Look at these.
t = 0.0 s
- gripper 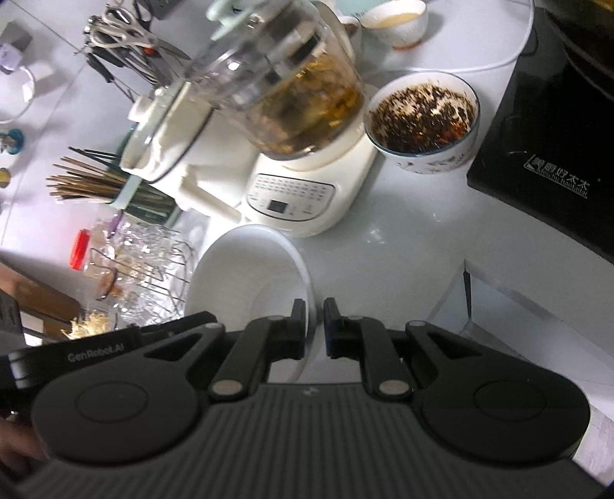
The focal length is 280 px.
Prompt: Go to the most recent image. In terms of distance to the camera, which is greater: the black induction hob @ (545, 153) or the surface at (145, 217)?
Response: the surface at (145, 217)

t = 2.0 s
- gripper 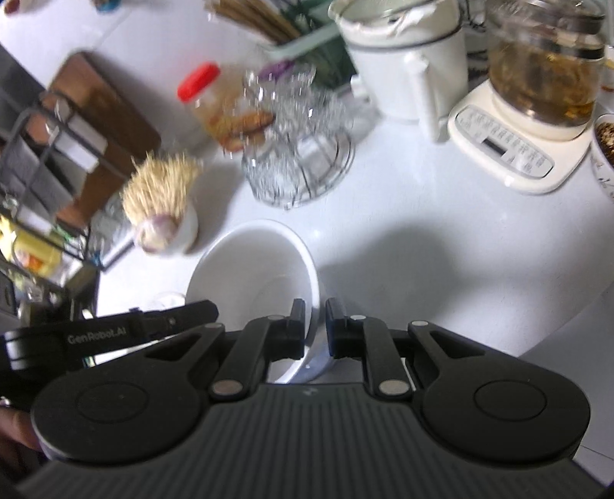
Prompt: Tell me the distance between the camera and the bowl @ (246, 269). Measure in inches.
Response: about 7.4 inches

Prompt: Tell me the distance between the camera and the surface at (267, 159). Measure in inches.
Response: about 12.9 inches

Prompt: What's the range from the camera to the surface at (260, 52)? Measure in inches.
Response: about 17.2 inches

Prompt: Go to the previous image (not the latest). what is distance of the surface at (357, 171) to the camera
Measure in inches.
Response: about 11.4 inches

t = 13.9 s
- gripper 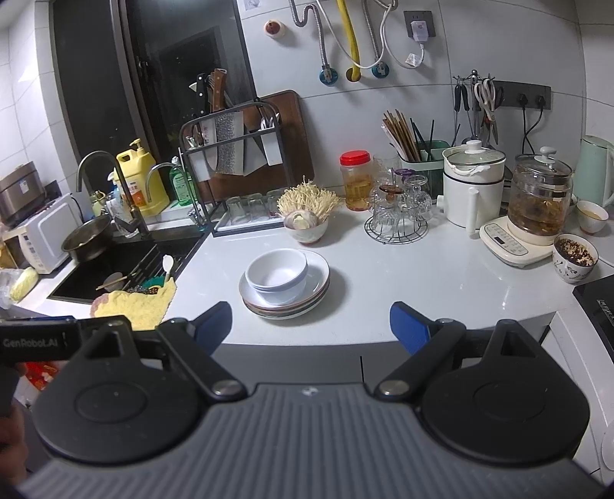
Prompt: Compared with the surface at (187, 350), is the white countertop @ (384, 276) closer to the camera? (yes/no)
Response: no

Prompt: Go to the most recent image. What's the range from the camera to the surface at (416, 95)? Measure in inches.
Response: about 29.2 inches

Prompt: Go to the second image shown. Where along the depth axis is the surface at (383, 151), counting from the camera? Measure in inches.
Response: about 14.6 inches

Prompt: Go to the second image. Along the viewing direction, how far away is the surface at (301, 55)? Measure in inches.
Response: about 15.4 inches

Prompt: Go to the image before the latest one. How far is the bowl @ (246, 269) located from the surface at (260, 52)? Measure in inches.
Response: about 17.4 inches

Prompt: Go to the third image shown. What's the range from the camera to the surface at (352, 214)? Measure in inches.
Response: about 33.0 inches

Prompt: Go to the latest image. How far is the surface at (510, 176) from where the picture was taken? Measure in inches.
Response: about 27.7 inches

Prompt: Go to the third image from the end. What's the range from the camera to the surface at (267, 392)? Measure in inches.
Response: about 2.1 inches

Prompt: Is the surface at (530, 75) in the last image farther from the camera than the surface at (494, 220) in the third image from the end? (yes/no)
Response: yes

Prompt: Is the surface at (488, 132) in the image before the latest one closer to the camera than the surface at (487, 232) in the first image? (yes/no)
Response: no

